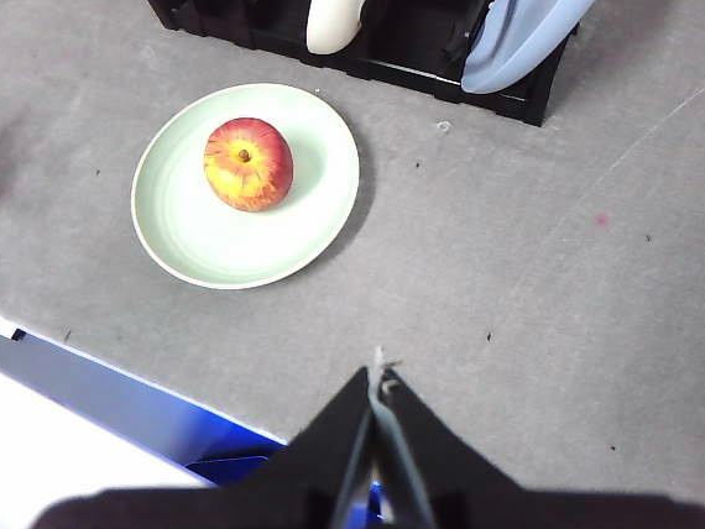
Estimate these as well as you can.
depth of the spot at (573, 129): 476 millimetres
the spot at (431, 134) distance from viewpoint: 498 millimetres
camera depth of the spot at (354, 454): 93 millimetres
the spot at (588, 82) depth estimate: 491 millimetres
greater camera distance (the spot at (128, 26), the spot at (71, 304)): the spot at (128, 26)
